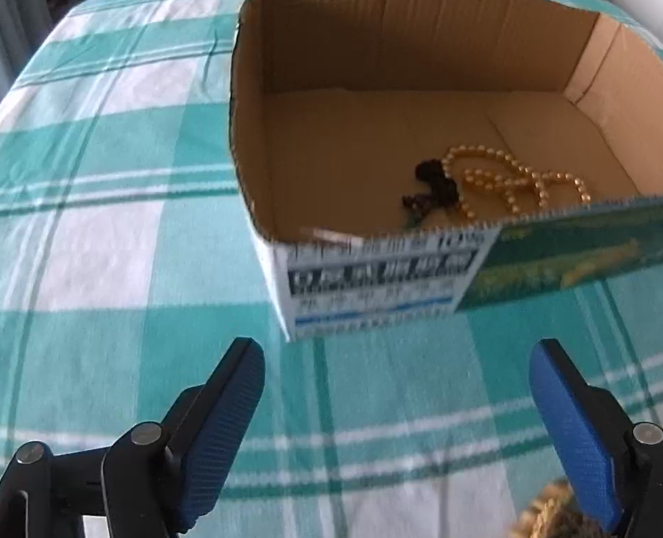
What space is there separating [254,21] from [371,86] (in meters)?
0.111

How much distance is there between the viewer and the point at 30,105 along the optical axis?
32.1 cm

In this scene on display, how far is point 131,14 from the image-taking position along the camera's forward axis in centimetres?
42.1

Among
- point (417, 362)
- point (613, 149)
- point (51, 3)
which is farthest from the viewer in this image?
point (51, 3)

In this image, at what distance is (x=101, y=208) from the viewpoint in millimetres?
257

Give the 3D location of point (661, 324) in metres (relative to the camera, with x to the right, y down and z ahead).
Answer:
(0.205, 0.040, 0.217)

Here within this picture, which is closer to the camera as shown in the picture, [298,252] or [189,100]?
[298,252]

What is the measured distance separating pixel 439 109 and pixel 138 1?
421 mm

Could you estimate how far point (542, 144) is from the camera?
29.5 centimetres

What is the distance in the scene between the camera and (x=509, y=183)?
0.855 ft

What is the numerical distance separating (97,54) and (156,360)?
34.4cm

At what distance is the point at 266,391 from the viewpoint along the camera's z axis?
0.657 ft

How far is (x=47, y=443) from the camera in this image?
176 millimetres

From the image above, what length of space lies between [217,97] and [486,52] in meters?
0.218

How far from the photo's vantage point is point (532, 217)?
6.15 inches

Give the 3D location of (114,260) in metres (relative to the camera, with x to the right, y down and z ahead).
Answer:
(-0.129, -0.003, 0.236)

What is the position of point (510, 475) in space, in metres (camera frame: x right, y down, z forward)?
(0.079, 0.099, 0.177)

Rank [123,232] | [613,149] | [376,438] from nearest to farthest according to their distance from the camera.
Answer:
[376,438] → [123,232] → [613,149]

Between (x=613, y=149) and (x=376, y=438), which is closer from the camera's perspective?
(x=376, y=438)

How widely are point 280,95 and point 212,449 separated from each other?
28.2cm

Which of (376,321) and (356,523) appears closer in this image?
(356,523)

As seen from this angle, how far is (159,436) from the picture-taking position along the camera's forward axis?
0.078 meters

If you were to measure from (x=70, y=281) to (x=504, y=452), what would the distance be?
250mm
